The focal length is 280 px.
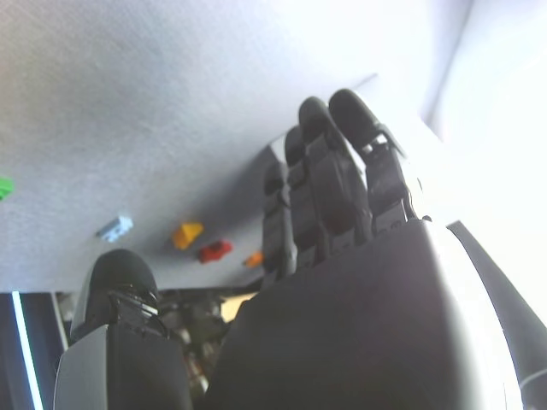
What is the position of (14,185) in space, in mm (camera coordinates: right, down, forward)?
(-209, -24, 206)

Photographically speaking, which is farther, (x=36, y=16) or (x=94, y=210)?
(x=94, y=210)

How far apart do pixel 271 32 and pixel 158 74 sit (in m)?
0.085

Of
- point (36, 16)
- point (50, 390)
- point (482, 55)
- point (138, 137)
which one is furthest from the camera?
point (50, 390)

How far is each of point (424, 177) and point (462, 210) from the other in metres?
0.044

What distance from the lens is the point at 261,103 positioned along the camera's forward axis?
0.260m

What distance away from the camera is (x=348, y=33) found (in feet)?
0.784

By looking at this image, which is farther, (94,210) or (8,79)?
(94,210)

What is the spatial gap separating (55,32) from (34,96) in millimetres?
44

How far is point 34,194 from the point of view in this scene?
22.3cm

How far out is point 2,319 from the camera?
477mm

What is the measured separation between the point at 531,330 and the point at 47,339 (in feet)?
2.999

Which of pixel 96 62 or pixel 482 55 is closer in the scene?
pixel 96 62

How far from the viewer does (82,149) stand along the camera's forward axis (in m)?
0.209

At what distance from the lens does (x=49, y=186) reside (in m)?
0.224

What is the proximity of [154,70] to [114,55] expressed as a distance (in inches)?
0.97

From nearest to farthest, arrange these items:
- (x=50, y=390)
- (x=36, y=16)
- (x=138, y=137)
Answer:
(x=36, y=16)
(x=138, y=137)
(x=50, y=390)

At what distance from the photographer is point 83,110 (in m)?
0.184

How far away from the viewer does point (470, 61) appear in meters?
0.332

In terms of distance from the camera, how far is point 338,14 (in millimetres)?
217

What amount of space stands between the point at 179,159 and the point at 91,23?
0.134m

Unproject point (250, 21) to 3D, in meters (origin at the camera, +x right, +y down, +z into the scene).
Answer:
(-0.028, -0.132, 0.188)

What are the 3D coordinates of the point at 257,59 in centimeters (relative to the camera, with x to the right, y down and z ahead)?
(-2.7, -12.2, 21.6)
